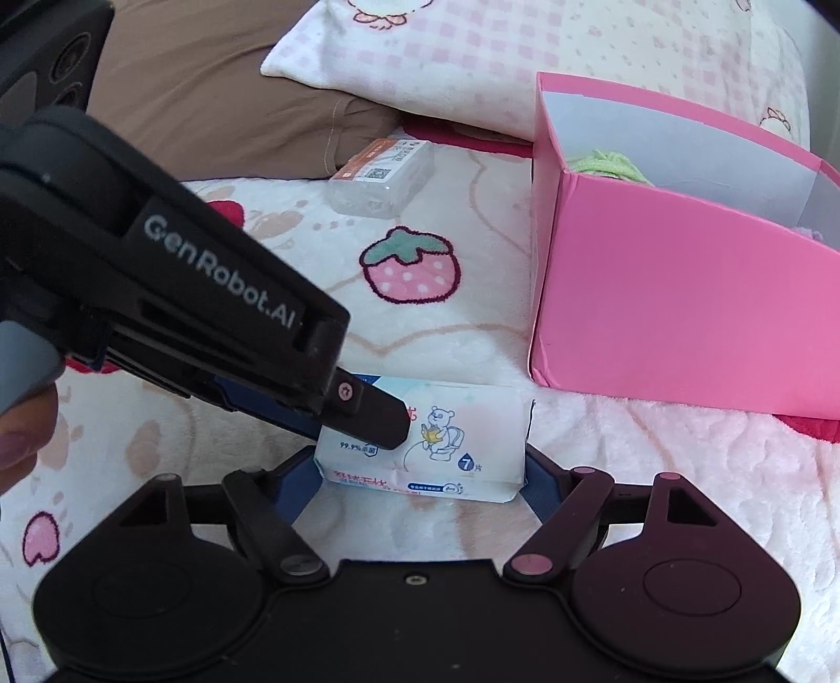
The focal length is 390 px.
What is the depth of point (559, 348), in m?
0.16
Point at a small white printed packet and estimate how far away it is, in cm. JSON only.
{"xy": [465, 446], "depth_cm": 12.8}
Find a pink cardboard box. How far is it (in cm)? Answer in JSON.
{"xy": [681, 290], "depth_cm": 11.7}
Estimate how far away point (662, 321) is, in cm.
13.0
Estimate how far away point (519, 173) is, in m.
0.31
